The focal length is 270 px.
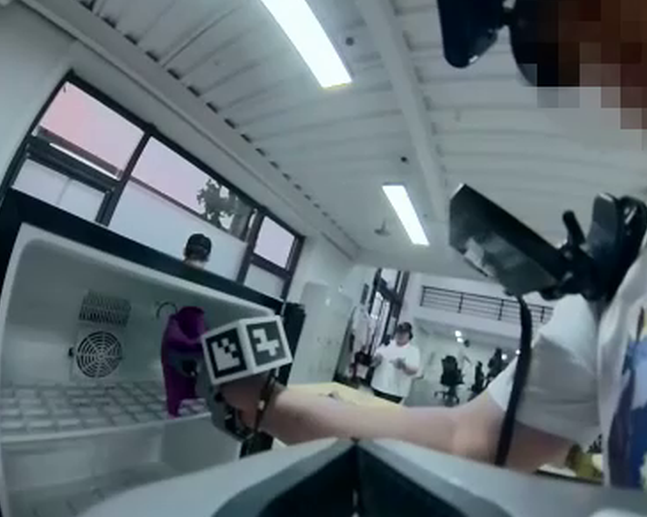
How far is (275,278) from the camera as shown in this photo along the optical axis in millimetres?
3528

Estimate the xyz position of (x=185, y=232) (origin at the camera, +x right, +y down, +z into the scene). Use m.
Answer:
(-1.330, -0.278, 2.498)

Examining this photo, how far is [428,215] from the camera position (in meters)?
2.733

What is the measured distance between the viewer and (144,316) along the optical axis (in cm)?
38.4

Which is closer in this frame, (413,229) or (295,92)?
(295,92)

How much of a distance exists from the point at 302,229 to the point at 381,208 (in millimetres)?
1182

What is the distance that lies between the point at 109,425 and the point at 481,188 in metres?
2.504

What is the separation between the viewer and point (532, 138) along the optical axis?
138.6 centimetres

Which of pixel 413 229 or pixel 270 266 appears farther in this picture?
pixel 270 266

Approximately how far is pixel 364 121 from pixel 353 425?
6.546ft

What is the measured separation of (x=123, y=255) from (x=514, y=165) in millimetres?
2211

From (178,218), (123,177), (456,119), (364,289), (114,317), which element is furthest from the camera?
(364,289)

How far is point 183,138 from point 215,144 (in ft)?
0.995

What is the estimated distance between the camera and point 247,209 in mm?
3094

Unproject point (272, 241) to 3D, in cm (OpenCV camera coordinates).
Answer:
(-65.7, -22.3, 345.7)

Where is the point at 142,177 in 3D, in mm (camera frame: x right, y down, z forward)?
(-1537, -735, 2107)

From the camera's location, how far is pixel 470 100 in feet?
4.448

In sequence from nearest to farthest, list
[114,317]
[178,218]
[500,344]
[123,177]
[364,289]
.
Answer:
[114,317] < [123,177] < [178,218] < [500,344] < [364,289]

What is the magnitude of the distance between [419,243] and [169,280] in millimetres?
2686

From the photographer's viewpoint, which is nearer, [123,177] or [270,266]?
[123,177]

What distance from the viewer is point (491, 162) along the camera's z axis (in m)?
1.721

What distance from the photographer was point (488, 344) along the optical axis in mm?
3226

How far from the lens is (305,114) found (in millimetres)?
1954
